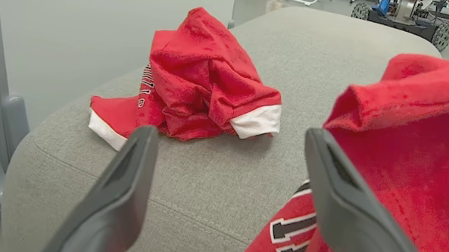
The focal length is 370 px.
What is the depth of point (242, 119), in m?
0.37
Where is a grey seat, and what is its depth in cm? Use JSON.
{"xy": [228, 178], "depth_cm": 36.2}
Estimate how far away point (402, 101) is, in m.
0.12
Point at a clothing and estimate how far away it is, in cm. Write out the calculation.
Position in the image: (204, 98)
Edges: (177, 28), (187, 139)
Size in the image = sqrt((187 - 177)^2 + (139 - 28)^2) = 111 px
True size ≈ 11.6 cm
Distance = focal length * true size / size in the image = 370 * 11.6 / 111 = 38.7 cm
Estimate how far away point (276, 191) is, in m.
0.35
